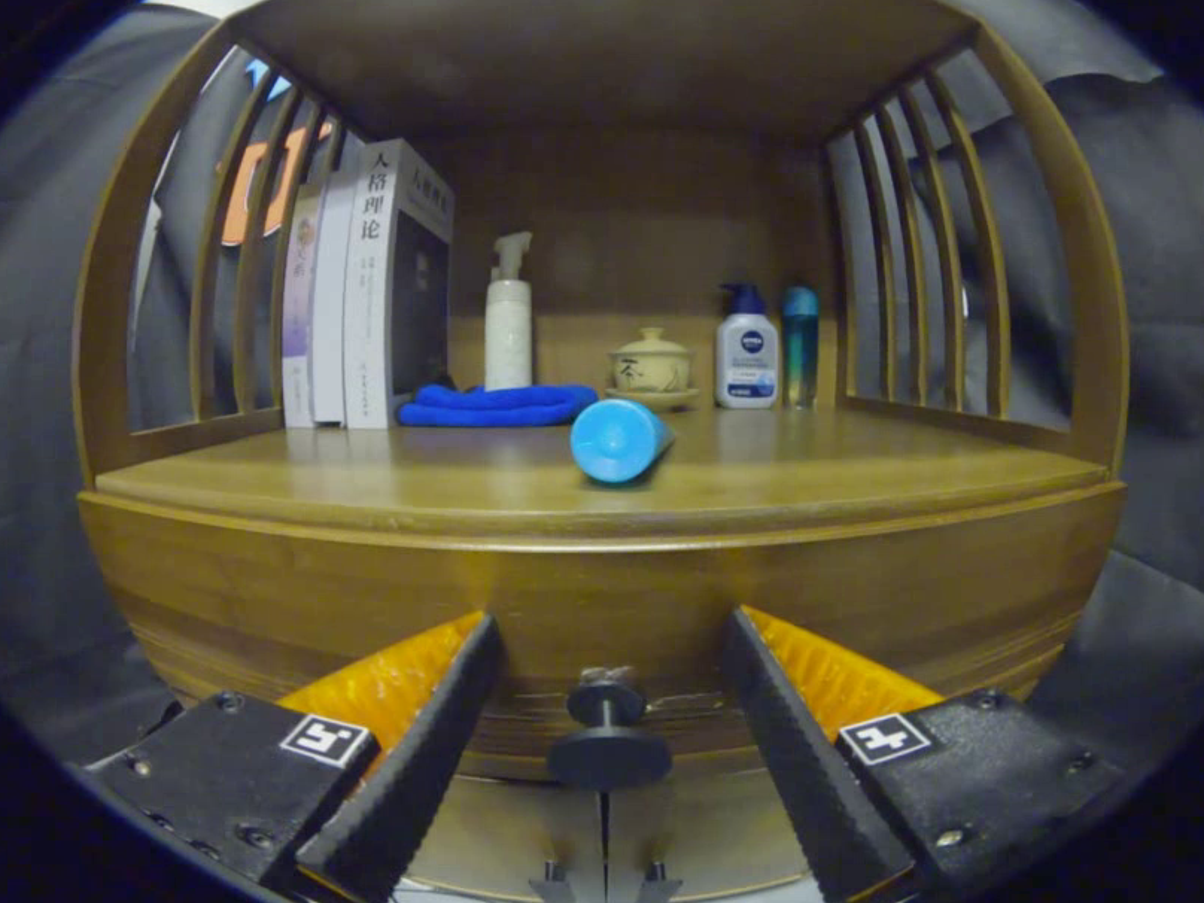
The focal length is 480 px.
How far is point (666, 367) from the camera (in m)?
0.414
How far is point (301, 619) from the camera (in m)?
0.135
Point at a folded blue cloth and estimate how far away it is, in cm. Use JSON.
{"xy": [496, 404], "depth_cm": 34.4}
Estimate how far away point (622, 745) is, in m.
0.102
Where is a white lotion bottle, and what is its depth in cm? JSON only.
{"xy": [747, 349], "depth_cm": 44.9}
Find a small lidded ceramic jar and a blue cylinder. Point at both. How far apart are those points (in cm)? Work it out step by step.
Small lidded ceramic jar: at (650, 367), depth ≈ 41.3 cm
Blue cylinder: at (619, 438), depth ≈ 17.0 cm
Offset across the image ≈ 7.2 cm
Depth offset = 41.3 - 17.0 = 24.3 cm
Straight-line distance = √(offset across the image² + depth offset²) = √(7.2² + 24.3²) = 25.3 cm
